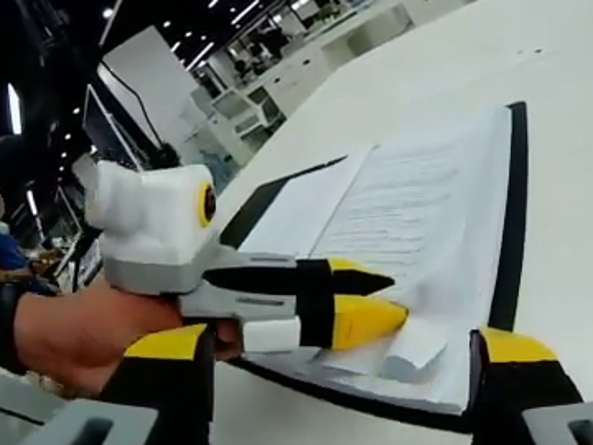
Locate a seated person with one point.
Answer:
(0, 251)

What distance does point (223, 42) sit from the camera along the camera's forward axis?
5.089 meters

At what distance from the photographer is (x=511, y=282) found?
182 mm

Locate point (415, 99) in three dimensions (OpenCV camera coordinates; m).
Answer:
(0.183, -0.188, 0.492)

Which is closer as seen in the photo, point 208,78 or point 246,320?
point 246,320

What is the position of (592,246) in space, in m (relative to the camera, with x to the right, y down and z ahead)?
(0.174, 0.020, 0.153)

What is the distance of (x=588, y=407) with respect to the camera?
0.231 feet

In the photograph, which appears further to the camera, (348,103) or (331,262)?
(348,103)

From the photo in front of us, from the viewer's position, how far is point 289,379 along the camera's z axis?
251 millimetres

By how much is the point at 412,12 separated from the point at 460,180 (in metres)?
2.257

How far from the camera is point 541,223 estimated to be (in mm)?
194

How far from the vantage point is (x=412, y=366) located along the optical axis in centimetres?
17.2

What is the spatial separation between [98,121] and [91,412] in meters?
0.719

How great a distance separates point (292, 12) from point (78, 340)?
589.5 cm

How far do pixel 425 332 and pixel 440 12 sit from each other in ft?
7.671

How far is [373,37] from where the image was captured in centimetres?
304.9

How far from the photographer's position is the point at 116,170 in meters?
0.174

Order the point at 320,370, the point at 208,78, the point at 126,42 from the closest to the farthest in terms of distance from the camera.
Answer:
the point at 320,370 → the point at 126,42 → the point at 208,78
